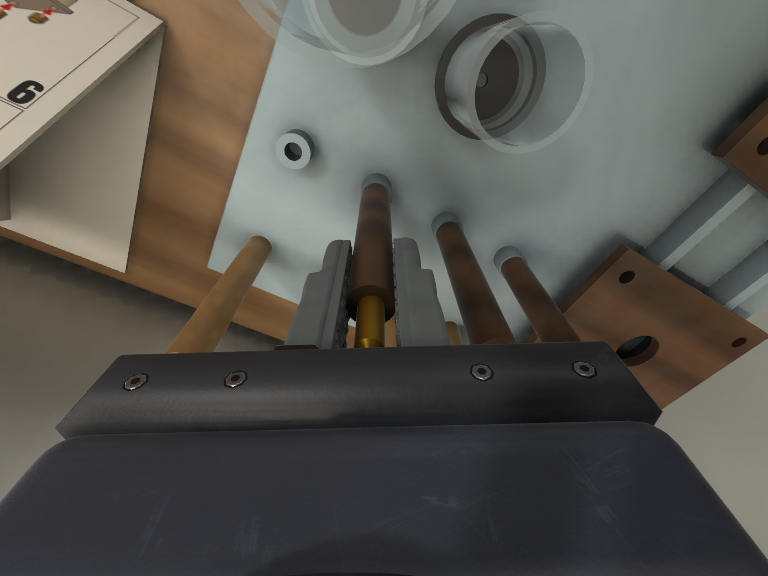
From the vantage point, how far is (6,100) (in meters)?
0.151

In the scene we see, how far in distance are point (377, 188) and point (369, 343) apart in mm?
139

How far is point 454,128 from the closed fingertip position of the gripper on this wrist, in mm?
104

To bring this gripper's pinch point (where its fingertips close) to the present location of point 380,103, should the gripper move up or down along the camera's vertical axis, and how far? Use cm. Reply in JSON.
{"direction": "up", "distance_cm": 10.4}

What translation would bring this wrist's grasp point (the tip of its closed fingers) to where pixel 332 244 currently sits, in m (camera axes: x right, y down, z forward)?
(-0.017, -0.005, -0.010)

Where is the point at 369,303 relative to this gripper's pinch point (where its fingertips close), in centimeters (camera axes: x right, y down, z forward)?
(0.0, 2.0, -4.0)

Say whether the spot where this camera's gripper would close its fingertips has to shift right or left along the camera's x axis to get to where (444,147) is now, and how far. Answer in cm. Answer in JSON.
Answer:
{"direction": "right", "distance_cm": 4.6}

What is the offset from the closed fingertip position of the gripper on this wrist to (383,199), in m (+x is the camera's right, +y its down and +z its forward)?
(0.005, -0.039, 0.044)

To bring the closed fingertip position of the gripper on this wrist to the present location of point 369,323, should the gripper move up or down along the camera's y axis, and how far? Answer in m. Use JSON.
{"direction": "down", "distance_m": 0.026}

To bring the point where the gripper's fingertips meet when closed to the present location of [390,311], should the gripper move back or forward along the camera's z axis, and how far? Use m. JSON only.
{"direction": "back", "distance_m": 0.032}

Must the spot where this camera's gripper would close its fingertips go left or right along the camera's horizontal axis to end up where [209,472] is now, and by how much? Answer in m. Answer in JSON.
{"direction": "left", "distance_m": 0.022}

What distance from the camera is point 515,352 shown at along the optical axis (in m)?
0.075

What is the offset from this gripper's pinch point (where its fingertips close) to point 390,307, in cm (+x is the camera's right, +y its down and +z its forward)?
(0.8, 2.1, -3.3)

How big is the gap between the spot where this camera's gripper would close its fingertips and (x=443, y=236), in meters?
0.088

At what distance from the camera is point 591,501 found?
49 millimetres

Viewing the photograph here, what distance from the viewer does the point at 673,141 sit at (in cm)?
23.6

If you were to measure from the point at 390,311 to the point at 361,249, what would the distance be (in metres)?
0.035

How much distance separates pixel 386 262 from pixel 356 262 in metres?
0.012

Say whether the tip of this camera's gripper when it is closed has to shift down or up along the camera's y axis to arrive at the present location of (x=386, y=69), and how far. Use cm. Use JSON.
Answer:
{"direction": "up", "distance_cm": 11.9}

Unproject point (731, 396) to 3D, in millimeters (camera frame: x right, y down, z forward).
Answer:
(497, 155, 498)
